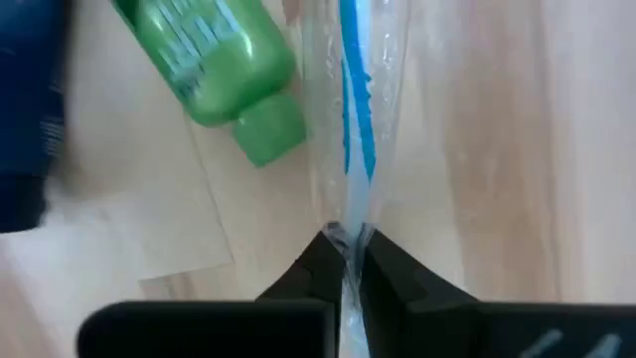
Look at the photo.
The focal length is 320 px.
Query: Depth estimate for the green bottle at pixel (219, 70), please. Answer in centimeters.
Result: roughly 8.9 cm
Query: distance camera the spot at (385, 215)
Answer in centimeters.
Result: roughly 12.0 cm
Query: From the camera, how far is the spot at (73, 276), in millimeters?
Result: roughly 137 mm
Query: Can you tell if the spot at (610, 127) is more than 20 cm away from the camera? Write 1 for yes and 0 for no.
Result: 0
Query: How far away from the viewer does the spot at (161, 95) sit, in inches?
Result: roughly 4.6 in
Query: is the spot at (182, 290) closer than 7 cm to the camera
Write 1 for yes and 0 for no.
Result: 0
